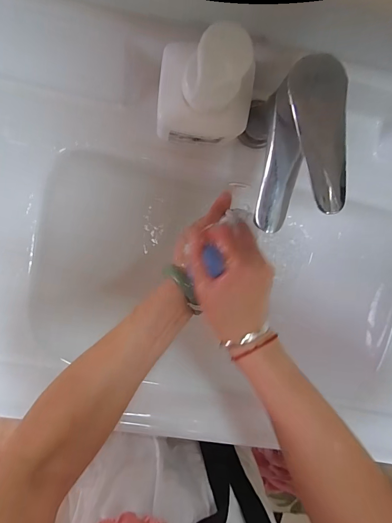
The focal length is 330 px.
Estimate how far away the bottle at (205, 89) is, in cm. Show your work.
Endpoints: (215, 23), (214, 142)
Actual span ≈ 9.9 cm
Apparent span = √((215 − 214)² + (142 − 23)²) = 119 px
Depth = focal length × actual span / apparent span = 330 × 9.9 / 119 = 27.5 cm
